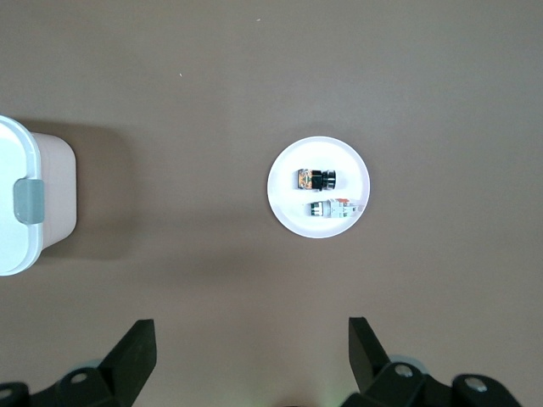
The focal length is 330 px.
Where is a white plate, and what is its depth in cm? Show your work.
Position in the image: (319, 152)
Opposite edges: (267, 187), (369, 187)
Span in pixels = 369 - 267 = 102 px
True span ≈ 18.6 cm
Distance from the camera = focal length × true span / span in pixels = 330 × 18.6 / 102 = 60.2 cm
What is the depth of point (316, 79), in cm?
58.4
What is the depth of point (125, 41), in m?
0.580
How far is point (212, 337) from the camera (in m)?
0.657
